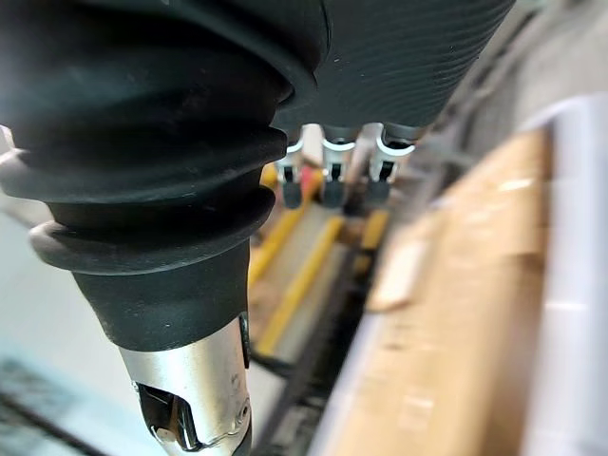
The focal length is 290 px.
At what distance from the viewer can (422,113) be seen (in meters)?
0.087

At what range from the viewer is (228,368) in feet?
0.306

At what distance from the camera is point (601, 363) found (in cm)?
14.7

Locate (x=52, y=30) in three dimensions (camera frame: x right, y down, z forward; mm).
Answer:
(-30, -26, 35)

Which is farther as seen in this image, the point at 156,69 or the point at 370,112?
the point at 370,112

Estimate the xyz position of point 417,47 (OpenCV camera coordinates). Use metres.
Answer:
(0.026, -0.042, 0.062)

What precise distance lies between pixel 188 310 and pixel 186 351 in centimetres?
1.5

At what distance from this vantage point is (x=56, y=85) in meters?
0.038

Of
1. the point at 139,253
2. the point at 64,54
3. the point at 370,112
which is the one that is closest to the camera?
the point at 64,54

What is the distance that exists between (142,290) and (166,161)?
3.4 cm

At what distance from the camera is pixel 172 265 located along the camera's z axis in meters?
0.060

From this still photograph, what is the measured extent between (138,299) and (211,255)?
0.023 metres

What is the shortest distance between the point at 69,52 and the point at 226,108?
0.023 meters

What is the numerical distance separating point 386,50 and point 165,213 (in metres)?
0.059

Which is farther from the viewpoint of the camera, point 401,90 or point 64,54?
point 401,90

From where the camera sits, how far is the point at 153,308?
0.071 meters

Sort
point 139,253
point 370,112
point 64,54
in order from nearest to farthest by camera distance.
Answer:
point 64,54 < point 139,253 < point 370,112

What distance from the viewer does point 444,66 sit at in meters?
0.068

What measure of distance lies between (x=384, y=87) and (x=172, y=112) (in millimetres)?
55

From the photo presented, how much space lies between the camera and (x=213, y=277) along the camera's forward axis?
73 millimetres

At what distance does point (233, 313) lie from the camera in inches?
3.29

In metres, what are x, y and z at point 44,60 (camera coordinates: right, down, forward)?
(-0.033, -0.023, 0.037)

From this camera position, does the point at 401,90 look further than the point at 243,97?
Yes
